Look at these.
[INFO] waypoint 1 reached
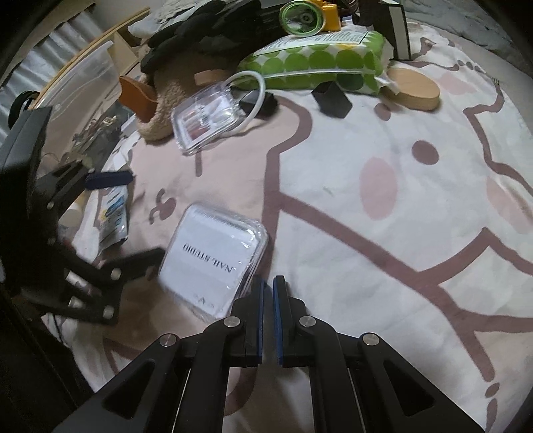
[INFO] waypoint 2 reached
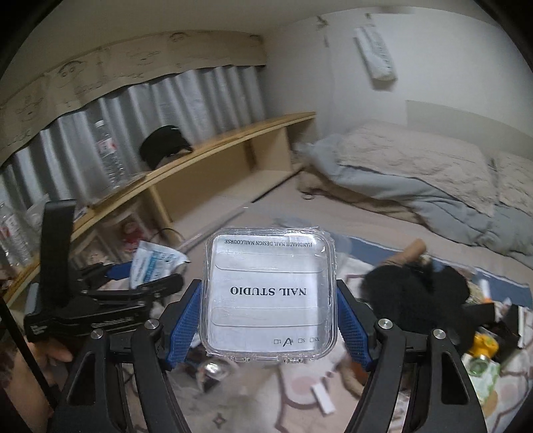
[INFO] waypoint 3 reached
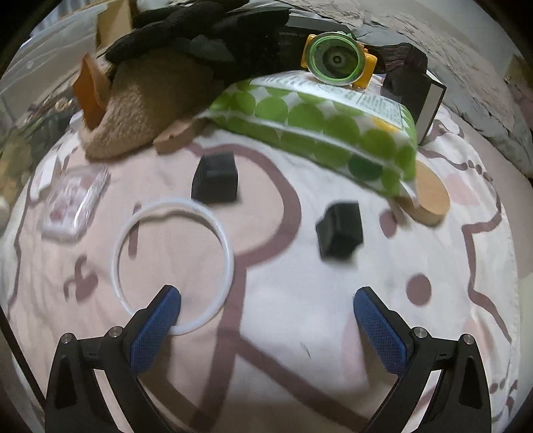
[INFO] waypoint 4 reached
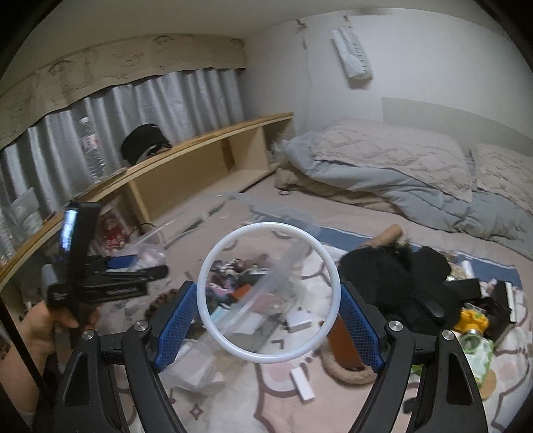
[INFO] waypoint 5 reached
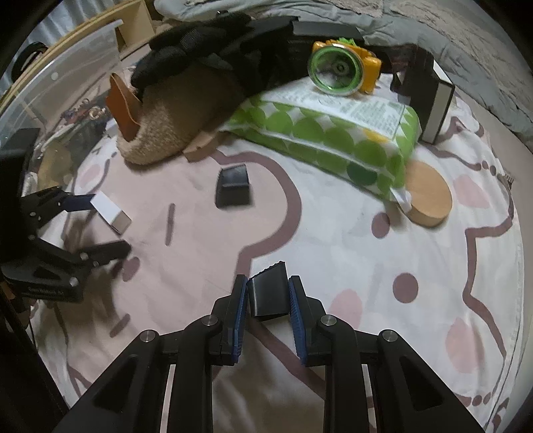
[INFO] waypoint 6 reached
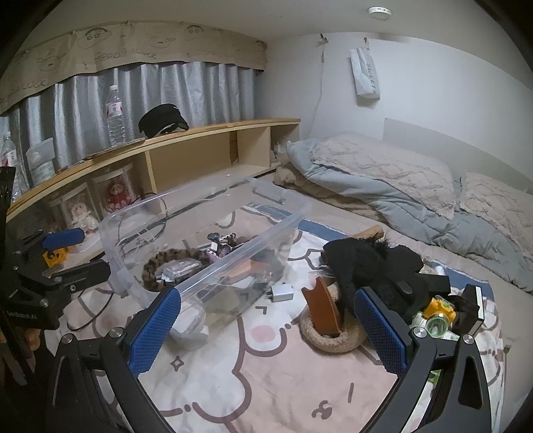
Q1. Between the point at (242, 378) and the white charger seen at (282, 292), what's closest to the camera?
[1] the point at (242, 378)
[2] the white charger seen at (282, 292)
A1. 1

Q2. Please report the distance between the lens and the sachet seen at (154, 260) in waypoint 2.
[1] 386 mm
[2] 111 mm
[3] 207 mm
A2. 3

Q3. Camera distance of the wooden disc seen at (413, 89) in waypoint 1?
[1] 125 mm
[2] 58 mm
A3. 1

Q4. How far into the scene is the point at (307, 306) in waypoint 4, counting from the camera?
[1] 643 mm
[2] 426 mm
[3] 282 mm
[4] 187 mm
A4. 2

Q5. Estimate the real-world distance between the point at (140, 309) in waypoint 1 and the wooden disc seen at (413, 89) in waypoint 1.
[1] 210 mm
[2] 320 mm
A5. 2

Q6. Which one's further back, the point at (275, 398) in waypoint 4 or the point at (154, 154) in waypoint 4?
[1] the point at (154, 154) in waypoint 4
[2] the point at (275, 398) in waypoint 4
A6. 1

